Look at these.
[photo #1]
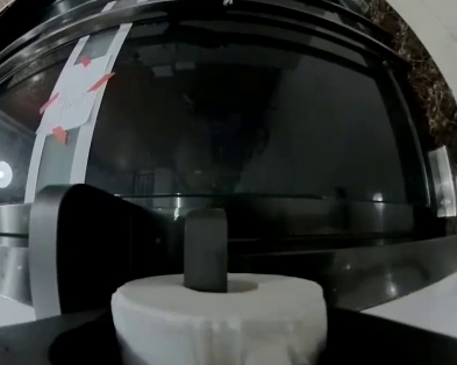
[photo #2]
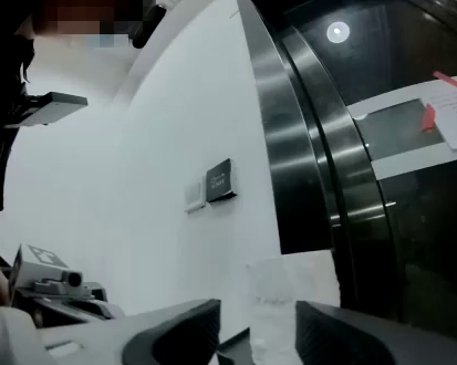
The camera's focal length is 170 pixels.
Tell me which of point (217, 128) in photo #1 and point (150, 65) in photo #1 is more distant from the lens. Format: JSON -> {"value": "point (150, 65) in photo #1"}
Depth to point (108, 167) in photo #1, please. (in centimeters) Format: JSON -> {"value_cm": 38.2}
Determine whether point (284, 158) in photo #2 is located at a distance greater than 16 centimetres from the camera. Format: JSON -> {"value": true}
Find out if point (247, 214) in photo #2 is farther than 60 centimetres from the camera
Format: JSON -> {"value": false}
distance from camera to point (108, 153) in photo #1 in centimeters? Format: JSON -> {"value_cm": 39.1}
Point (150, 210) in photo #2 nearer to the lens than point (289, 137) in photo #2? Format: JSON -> {"value": false}
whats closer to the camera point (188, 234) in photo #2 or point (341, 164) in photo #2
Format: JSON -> {"value": "point (341, 164) in photo #2"}
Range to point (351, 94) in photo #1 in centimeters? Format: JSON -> {"value_cm": 43.4}
